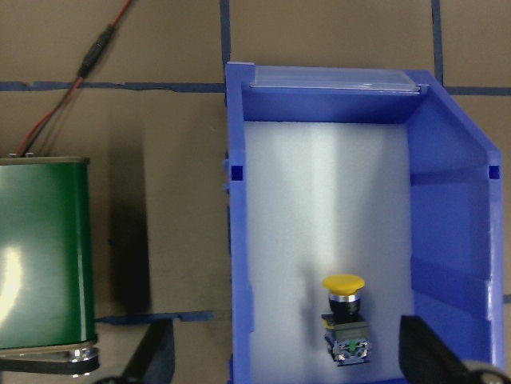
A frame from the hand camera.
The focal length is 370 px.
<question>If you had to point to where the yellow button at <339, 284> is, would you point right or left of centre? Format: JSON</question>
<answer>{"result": "right"}</answer>
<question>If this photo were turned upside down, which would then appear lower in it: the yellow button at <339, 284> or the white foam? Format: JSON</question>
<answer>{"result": "the white foam"}</answer>
